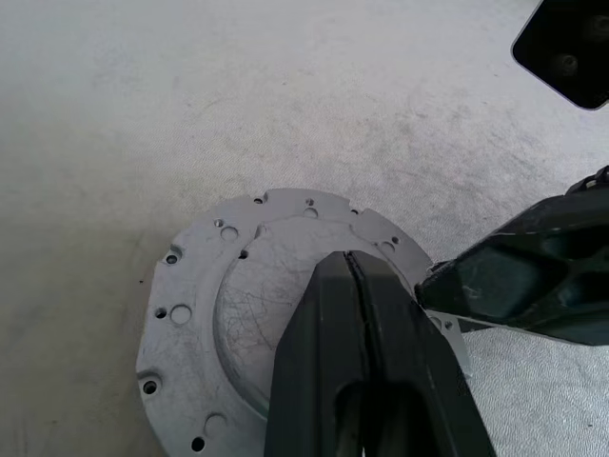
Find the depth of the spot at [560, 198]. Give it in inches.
3.3 inches
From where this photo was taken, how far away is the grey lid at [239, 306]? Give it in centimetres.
9.2 centimetres
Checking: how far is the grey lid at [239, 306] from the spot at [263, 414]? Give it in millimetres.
25 millimetres
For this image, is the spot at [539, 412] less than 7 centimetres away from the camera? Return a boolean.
false
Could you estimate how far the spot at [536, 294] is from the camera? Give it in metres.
0.080 metres
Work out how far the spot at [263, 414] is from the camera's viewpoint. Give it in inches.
3.2 inches
